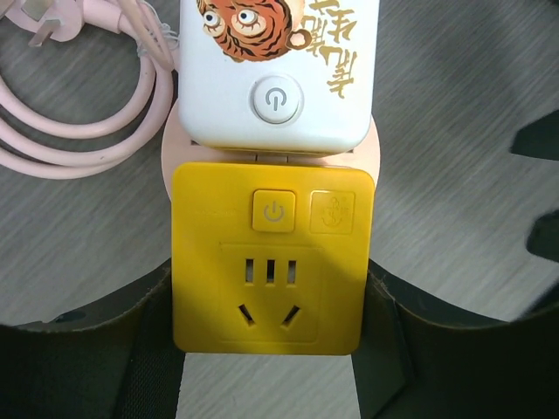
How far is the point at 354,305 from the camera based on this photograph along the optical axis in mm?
104

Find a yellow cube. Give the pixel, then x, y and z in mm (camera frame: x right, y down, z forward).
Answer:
[271,262], at (-3, 15, 102)

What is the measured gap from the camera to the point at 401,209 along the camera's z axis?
219mm

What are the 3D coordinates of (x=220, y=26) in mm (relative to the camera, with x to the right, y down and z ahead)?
(-16, -50, 91)

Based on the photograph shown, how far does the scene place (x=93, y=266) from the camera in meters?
0.186

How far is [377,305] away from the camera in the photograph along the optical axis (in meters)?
0.097

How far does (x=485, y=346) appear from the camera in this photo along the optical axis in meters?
0.050

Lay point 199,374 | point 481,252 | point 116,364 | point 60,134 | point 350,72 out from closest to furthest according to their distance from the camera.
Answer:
point 116,364, point 350,72, point 60,134, point 199,374, point 481,252

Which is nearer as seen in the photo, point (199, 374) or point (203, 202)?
point (203, 202)

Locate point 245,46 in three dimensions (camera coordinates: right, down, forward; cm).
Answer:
(-0.9, -4.4, 9.2)

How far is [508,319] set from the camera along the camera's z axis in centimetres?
25.4

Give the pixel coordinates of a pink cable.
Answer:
(79, 131)

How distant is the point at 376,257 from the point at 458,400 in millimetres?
163

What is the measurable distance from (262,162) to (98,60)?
0.391ft

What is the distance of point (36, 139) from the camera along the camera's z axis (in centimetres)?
17.0

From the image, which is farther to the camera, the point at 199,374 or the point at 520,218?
the point at 520,218

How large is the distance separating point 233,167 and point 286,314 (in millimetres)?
46

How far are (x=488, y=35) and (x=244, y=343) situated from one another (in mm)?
233

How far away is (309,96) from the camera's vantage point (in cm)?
9.4
